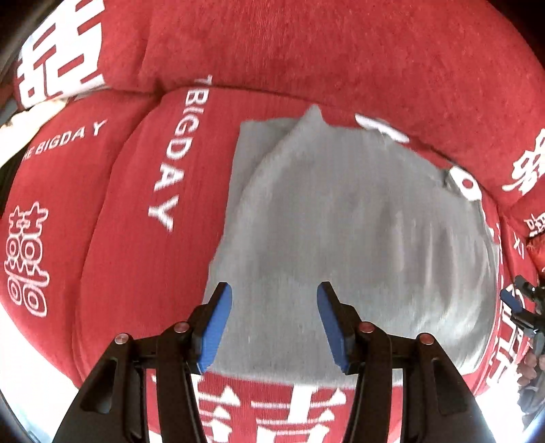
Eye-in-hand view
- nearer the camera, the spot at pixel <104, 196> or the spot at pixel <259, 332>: The spot at pixel <259, 332>.
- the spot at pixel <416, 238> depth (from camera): 0.200 meters.
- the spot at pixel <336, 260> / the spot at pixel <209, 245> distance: 0.113 meters.
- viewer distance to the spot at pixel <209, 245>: 0.182 meters.
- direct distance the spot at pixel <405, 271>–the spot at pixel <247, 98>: 0.271 meters.
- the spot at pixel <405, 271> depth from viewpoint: 0.188 meters.
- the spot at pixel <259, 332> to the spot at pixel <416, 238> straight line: 0.194 meters.
